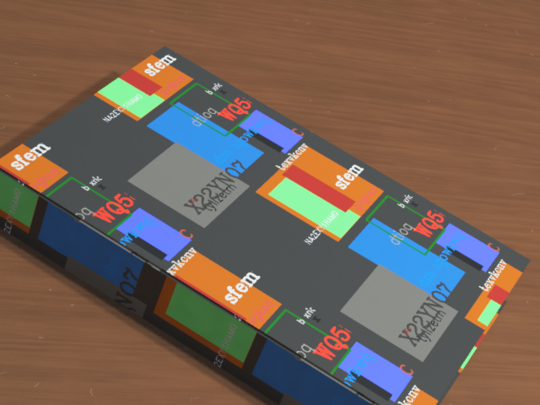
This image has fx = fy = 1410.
Seen from the camera, point column 210, row 172 lies at a depth of 23.9 inches.
The distance from the camera to point column 308, row 189 comes out to 24.4 inches.
Point column 201, row 208 has a depth from the camera of 23.1 inches.
Point column 308, row 189 and point column 201, row 208 sit about 2.3 inches from each other.
In the real scene, point column 293, row 203 and point column 126, row 122 are separated by 3.2 inches, point to point.
Along the camera's viewing axis, point column 437, row 235 is 24.6 inches out.
